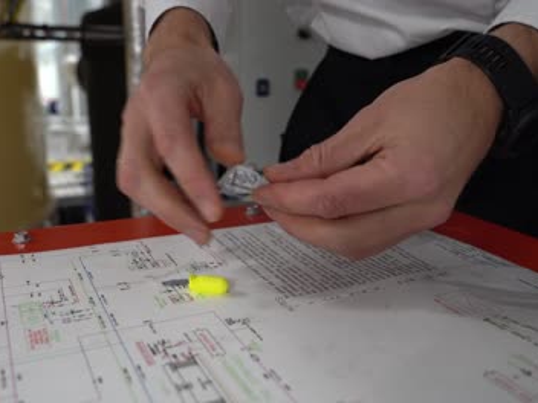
Guess how far the black digital watch is from the lens. No need to be exact. Spell it out.
thirty-one centimetres

